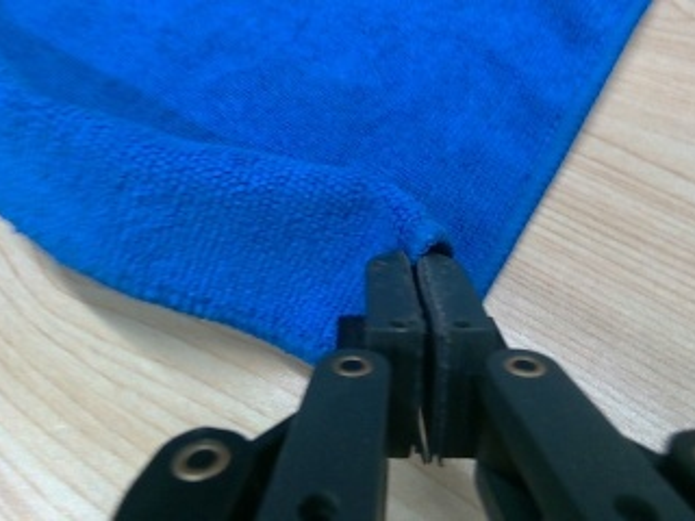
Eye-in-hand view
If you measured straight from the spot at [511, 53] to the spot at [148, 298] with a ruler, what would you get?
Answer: 13.9 cm or so.
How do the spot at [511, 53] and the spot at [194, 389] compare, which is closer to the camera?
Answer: That's the spot at [194, 389].
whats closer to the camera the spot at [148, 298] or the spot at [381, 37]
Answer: the spot at [148, 298]
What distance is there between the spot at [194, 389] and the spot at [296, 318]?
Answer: Just about 4.0 cm.
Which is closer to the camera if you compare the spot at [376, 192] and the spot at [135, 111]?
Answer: The closer one is the spot at [376, 192].
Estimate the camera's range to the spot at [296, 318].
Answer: Its depth is about 11.0 cm.
